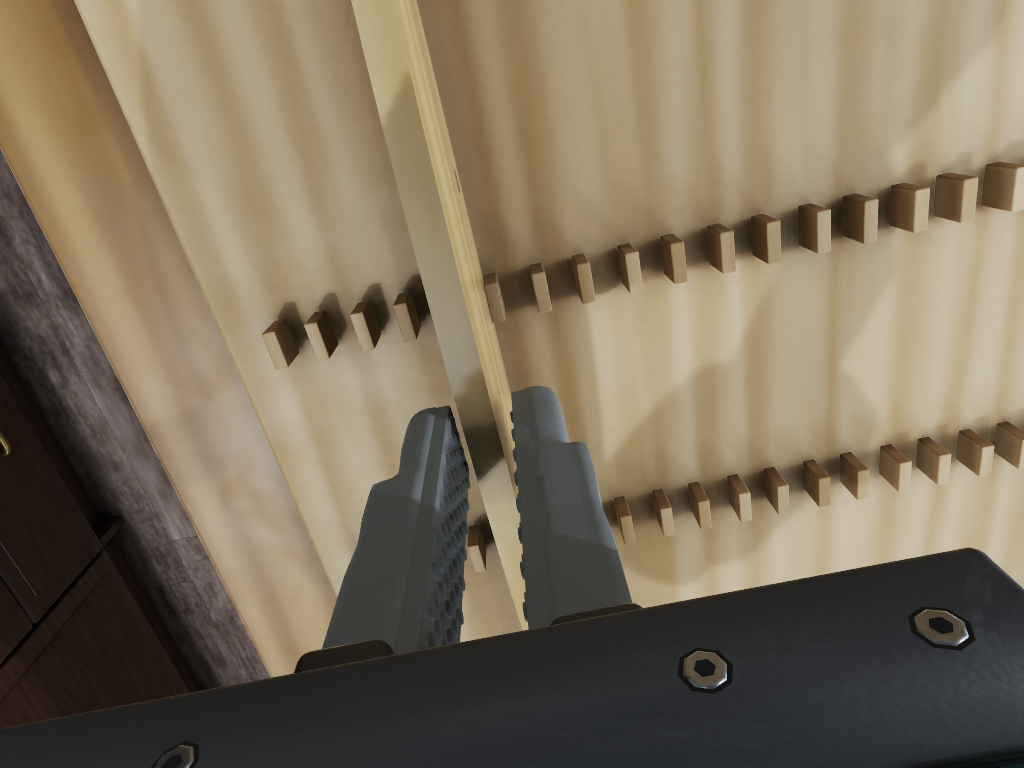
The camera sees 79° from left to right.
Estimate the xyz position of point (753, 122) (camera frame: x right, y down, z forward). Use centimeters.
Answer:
(6.7, -7.3, 17.2)

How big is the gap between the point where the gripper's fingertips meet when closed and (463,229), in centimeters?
5.1

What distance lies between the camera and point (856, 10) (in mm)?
162

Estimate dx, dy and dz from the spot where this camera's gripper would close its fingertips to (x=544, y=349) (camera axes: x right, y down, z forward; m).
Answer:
(0.016, -0.023, 0.046)

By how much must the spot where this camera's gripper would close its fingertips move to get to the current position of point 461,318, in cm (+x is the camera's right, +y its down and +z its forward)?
(-0.5, -2.6, -2.4)

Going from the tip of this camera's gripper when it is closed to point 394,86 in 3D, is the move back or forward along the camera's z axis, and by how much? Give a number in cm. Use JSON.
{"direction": "back", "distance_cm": 3.7}

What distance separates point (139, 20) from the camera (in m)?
0.158

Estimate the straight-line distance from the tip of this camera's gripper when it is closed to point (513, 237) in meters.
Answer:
0.064

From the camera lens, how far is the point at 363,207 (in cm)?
17.9

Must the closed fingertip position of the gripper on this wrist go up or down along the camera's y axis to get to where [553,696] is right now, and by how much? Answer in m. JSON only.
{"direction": "down", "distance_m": 0.017}

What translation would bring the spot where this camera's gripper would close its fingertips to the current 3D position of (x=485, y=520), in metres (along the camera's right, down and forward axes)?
(-0.004, 0.038, 0.074)

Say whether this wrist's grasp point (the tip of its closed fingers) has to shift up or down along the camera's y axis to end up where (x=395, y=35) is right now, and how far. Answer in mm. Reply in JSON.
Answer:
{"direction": "up", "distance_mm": 75}

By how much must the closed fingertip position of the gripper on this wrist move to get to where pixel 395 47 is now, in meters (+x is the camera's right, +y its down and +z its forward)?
(-0.016, -0.073, -0.039)

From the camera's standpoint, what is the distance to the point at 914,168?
17.9 cm

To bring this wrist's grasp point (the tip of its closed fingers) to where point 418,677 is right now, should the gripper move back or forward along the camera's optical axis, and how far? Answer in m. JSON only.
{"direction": "back", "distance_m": 0.091}

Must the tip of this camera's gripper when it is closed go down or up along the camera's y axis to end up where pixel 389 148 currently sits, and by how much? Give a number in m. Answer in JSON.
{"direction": "up", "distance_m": 0.058}

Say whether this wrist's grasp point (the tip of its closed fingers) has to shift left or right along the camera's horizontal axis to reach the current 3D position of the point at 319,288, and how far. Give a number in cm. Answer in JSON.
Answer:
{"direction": "left", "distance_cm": 5.3}

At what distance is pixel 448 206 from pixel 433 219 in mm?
11

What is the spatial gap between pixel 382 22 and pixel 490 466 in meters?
0.092
